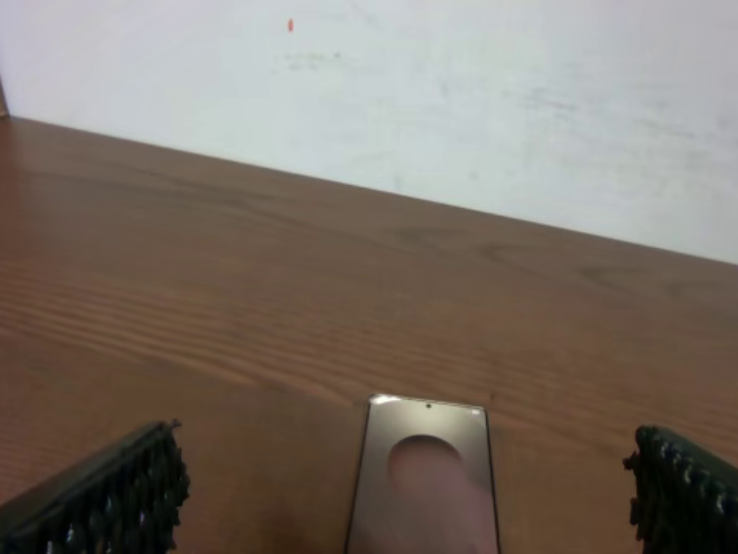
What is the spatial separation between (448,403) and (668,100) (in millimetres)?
430

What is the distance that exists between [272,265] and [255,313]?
66 mm

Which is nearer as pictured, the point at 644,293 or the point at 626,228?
the point at 644,293

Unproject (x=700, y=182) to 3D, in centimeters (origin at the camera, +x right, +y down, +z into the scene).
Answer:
(38.9, -11.1, 54.8)

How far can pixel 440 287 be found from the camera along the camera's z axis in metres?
0.445

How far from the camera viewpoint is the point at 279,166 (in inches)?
24.83

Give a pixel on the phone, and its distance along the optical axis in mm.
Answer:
(423,477), 280 mm

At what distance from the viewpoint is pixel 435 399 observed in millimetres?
331

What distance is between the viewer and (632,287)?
48.9 centimetres

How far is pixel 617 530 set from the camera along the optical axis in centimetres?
26.3

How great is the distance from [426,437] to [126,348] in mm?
202

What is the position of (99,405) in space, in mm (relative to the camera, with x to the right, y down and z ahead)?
(-153, 74, 301)

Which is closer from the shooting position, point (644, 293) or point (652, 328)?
point (652, 328)

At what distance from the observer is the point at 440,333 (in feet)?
1.285

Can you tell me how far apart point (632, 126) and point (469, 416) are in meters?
0.406

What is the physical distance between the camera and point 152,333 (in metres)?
0.355

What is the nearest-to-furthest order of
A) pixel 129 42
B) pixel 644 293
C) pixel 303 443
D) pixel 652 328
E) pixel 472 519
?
pixel 472 519 < pixel 303 443 < pixel 652 328 < pixel 644 293 < pixel 129 42

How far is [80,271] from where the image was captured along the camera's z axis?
0.403 meters
